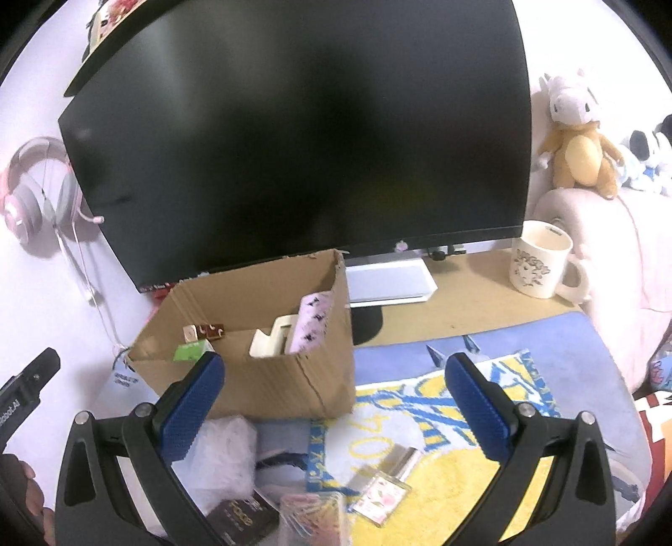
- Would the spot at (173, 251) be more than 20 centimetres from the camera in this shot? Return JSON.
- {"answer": true}
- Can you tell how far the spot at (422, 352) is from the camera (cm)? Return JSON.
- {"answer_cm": 27.6}
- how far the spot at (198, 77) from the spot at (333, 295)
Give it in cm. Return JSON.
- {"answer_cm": 25.4}
